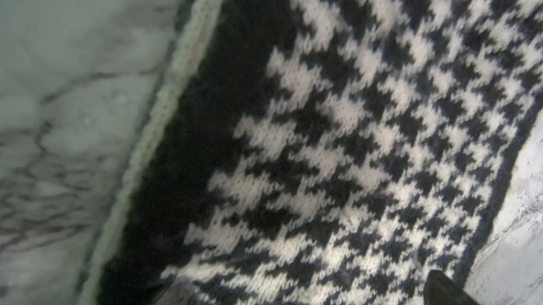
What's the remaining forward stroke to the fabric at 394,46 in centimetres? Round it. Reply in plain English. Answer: About 6cm, forward only.
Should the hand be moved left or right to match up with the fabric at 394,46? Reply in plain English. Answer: I'd say right.
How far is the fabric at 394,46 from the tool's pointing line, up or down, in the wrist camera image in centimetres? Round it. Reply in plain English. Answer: The fabric at 394,46 is 7cm up.
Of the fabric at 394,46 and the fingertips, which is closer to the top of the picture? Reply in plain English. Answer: The fabric at 394,46 is closer to the top edge than the fingertips.
